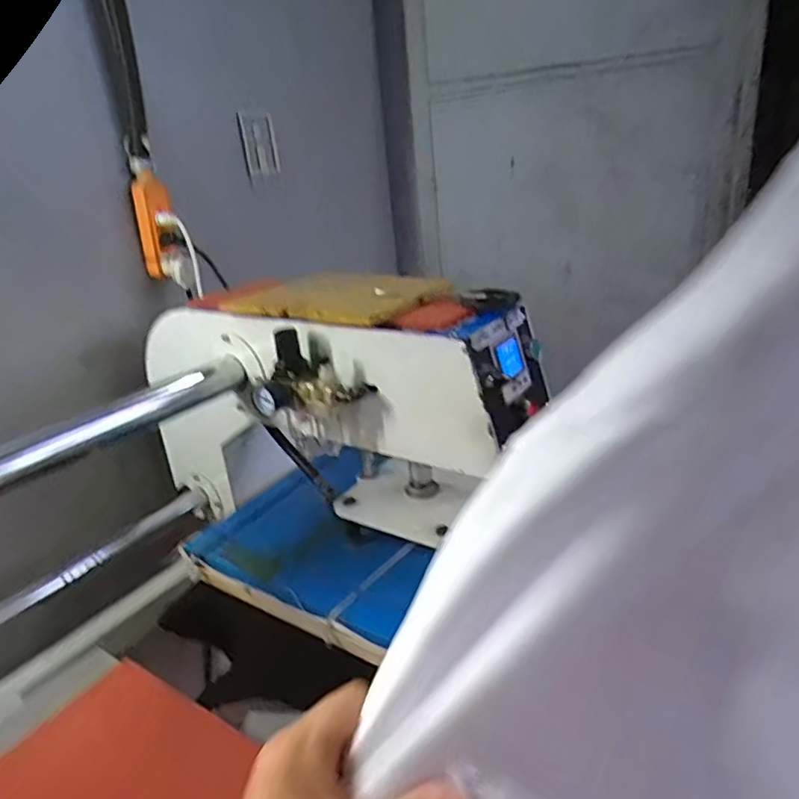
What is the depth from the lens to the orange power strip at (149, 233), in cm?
102.2
